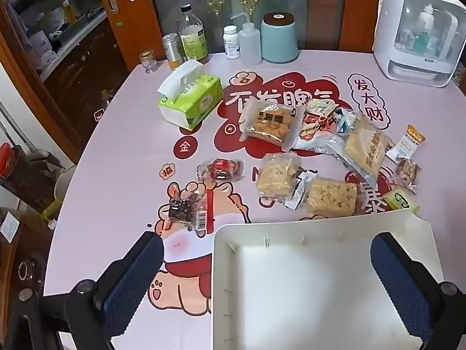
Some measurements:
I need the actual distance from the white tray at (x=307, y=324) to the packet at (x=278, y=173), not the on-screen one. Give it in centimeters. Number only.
25.7

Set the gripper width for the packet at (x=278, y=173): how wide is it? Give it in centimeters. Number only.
6.7

